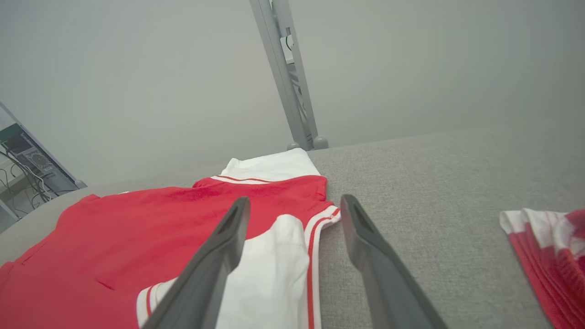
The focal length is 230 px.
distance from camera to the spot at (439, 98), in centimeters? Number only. 46.7
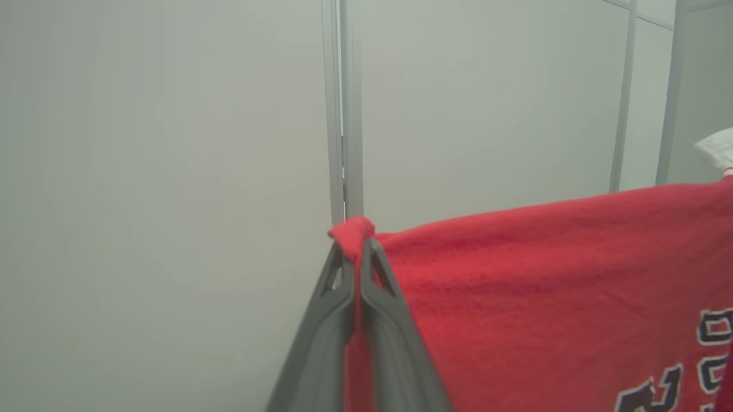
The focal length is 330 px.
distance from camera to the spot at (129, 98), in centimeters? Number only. 45.8
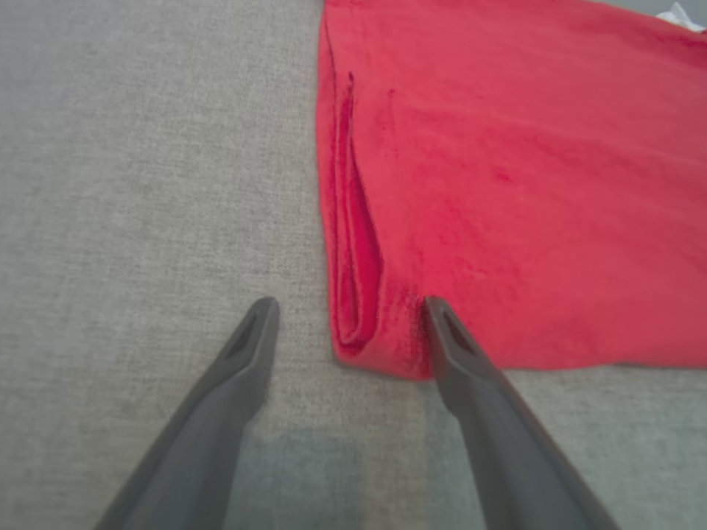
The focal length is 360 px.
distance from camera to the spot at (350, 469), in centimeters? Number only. 8.3
